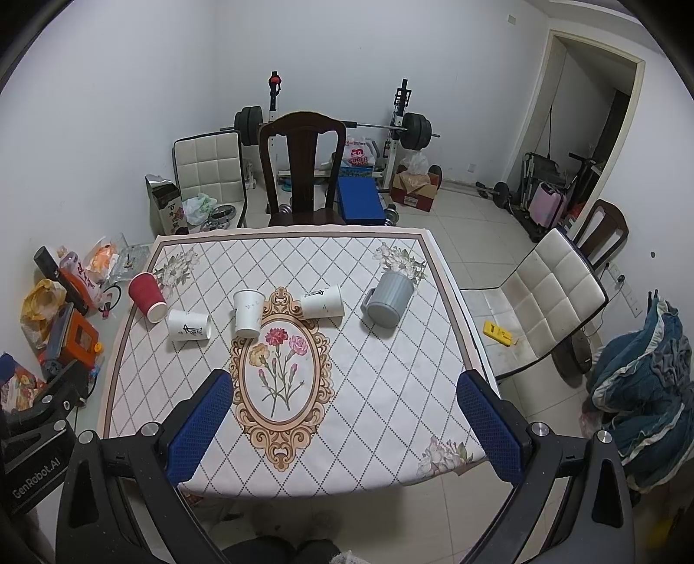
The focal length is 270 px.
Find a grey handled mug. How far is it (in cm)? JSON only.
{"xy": [384, 304], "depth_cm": 54.9}
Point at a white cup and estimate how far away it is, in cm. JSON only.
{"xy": [249, 302], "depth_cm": 53.5}
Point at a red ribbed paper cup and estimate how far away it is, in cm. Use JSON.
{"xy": [143, 288], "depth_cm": 51.3}
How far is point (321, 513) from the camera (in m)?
0.83
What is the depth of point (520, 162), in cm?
230.5
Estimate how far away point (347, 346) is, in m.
0.56
